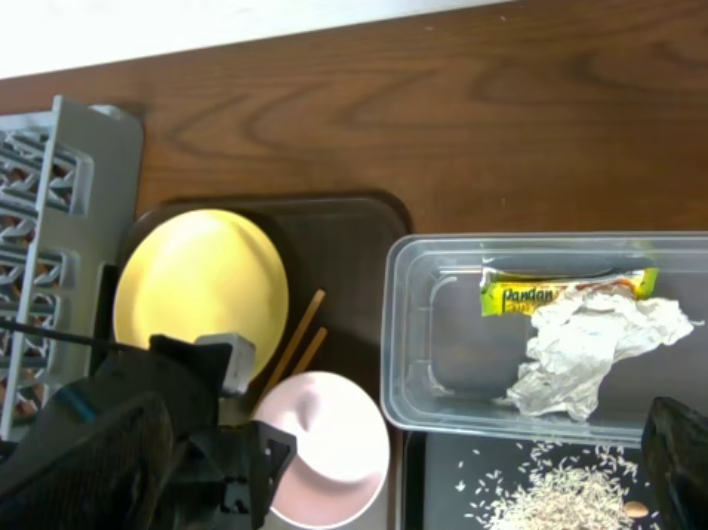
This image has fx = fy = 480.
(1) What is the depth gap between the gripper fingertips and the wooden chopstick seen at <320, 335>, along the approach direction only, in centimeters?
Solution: 30.3 centimeters
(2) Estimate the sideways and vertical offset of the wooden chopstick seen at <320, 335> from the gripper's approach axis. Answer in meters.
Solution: 0.075 meters to the left / 0.175 meters down
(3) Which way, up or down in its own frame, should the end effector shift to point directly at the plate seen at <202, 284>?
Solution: down
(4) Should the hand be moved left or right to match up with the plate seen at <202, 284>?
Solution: left
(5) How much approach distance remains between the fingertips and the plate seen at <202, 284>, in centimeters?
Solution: 35.5 centimeters
